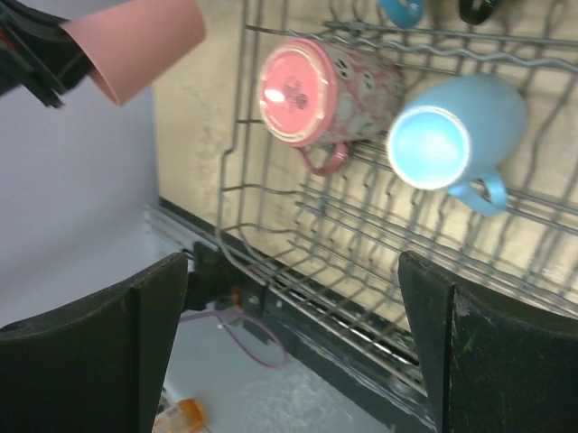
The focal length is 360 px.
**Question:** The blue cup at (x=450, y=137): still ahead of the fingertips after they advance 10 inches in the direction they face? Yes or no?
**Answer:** No.

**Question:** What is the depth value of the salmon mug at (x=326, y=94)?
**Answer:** Approximately 10.6 inches.

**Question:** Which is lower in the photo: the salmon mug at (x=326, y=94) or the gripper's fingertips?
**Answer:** The gripper's fingertips.

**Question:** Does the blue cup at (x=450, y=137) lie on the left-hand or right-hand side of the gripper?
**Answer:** Right.

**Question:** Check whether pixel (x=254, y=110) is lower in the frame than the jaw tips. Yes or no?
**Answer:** No.

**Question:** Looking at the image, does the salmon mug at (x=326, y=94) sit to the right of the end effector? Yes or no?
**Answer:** Yes.

